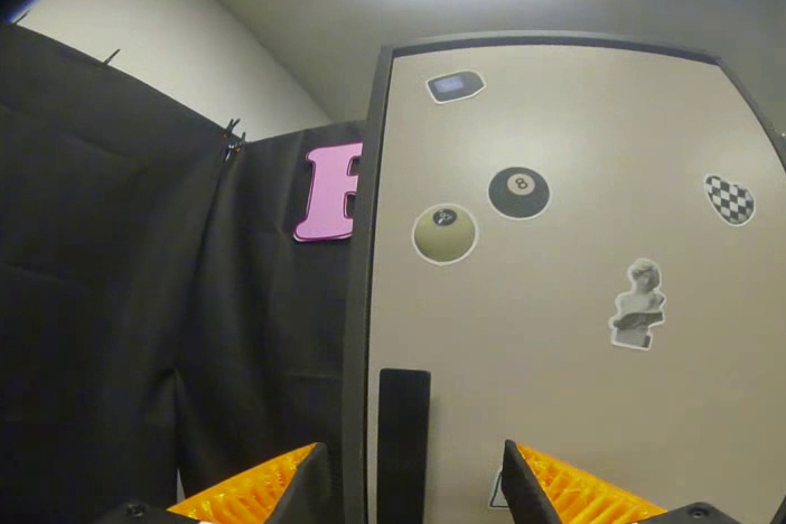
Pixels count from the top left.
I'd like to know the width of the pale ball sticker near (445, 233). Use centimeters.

Approx. 4.8 centimeters.

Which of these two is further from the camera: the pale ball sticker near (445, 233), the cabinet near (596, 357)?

The pale ball sticker.

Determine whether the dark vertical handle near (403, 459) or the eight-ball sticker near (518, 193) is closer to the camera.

The dark vertical handle.

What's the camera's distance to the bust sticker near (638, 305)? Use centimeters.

Approx. 20.0 centimeters.

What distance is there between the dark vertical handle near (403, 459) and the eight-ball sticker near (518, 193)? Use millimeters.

Approx. 215 millimeters.

